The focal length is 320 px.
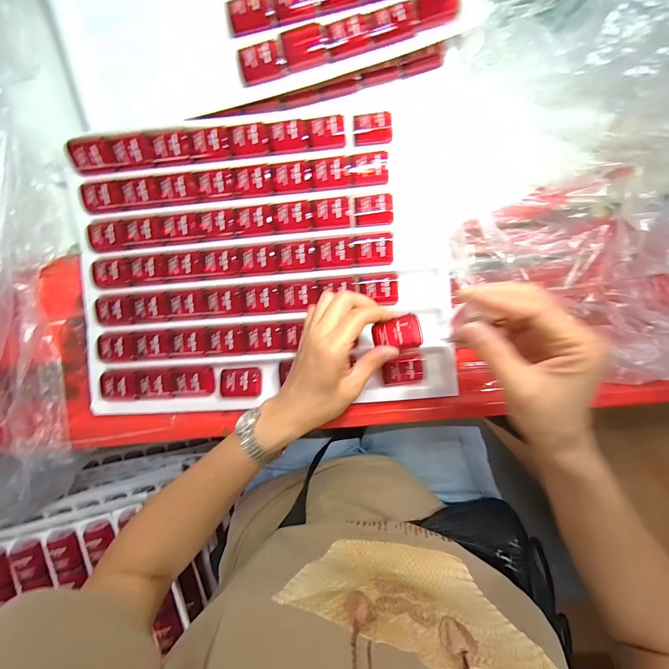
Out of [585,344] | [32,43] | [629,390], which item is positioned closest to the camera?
[585,344]

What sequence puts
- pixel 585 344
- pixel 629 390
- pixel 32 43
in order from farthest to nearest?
1. pixel 32 43
2. pixel 629 390
3. pixel 585 344

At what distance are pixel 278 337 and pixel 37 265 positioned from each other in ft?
0.872

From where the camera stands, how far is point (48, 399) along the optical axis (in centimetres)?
36.1

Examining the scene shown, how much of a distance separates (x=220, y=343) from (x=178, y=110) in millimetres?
332

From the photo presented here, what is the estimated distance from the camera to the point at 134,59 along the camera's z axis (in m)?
0.372

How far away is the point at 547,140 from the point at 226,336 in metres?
0.397

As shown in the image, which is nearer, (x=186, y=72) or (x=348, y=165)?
(x=348, y=165)

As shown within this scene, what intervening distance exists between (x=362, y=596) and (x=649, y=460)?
75.7 centimetres

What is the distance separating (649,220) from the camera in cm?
26.4

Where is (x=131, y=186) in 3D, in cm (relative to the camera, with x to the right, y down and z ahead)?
(-21.0, -15.4, 32.9)

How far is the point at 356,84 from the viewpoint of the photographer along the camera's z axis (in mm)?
325

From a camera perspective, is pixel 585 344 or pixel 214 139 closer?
pixel 585 344

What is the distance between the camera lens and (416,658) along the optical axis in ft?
0.603

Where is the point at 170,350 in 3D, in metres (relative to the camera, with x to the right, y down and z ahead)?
(-0.174, 0.017, 0.337)

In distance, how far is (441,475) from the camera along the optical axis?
374 millimetres

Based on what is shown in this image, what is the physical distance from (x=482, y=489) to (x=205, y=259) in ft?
1.372

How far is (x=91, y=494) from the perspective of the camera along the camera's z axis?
49.0 cm

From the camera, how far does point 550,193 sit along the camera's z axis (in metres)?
0.308

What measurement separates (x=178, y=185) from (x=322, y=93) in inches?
6.97

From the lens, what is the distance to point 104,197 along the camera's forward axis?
33.4 centimetres

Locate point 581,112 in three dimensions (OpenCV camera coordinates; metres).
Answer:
(0.246, -0.221, 0.317)
